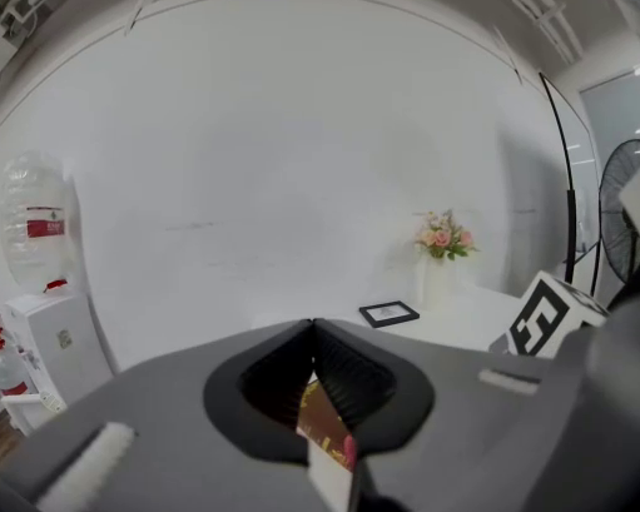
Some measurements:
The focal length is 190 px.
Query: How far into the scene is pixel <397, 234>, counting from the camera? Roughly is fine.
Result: Around 59 centimetres
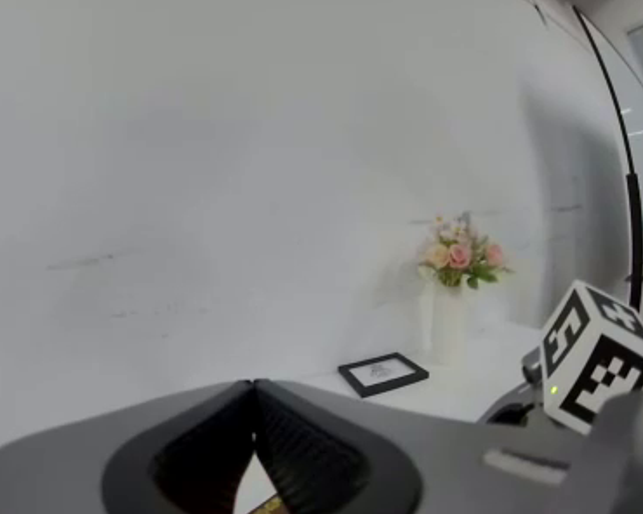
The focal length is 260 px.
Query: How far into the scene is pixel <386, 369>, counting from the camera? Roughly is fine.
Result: Around 54 centimetres
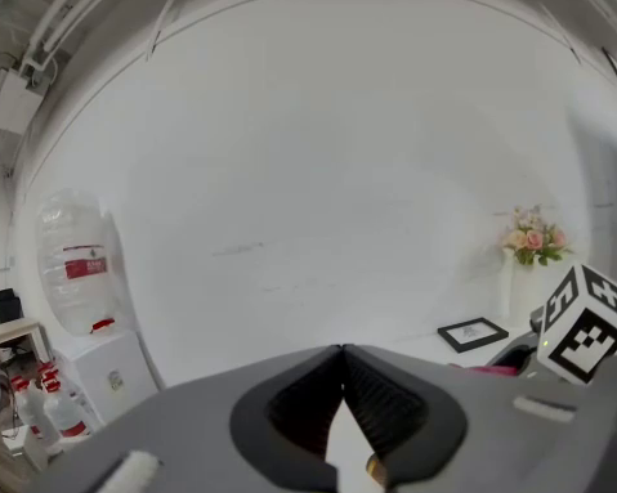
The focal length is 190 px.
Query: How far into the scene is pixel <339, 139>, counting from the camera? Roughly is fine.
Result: Around 45 centimetres
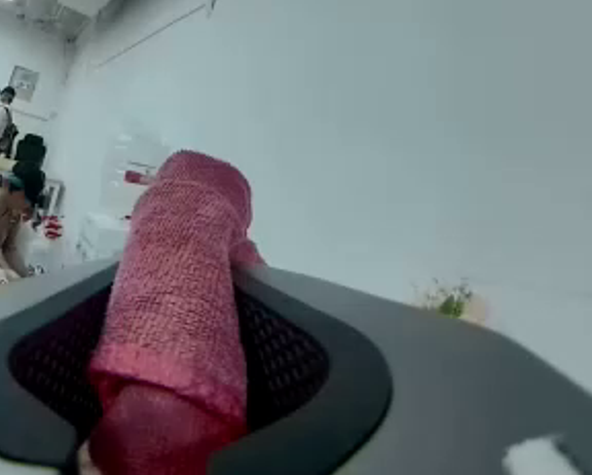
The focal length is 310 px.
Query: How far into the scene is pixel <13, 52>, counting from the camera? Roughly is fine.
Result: Around 272 centimetres
